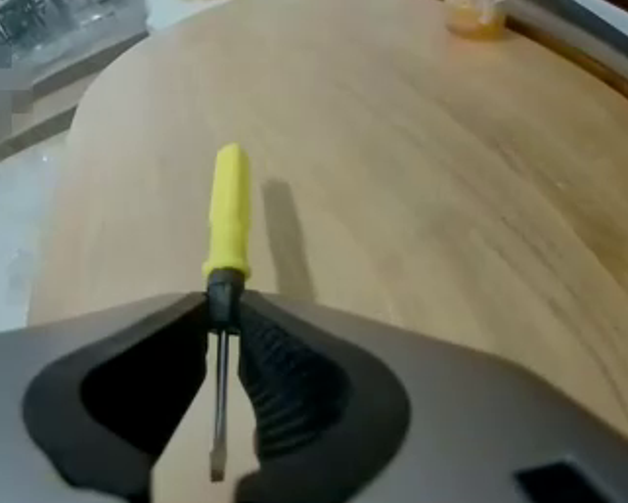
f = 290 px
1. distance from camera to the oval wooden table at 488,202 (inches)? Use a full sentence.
The oval wooden table at 488,202 has a depth from the camera of 7 inches.
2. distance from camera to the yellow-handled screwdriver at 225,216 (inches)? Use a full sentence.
The yellow-handled screwdriver at 225,216 has a depth from the camera of 5 inches.
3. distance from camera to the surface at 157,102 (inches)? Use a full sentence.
The surface at 157,102 has a depth from the camera of 10 inches.
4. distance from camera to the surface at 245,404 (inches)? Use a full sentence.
The surface at 245,404 has a depth from the camera of 6 inches.
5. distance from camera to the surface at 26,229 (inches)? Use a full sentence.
The surface at 26,229 has a depth from the camera of 31 inches.
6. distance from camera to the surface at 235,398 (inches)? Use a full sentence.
The surface at 235,398 has a depth from the camera of 6 inches.
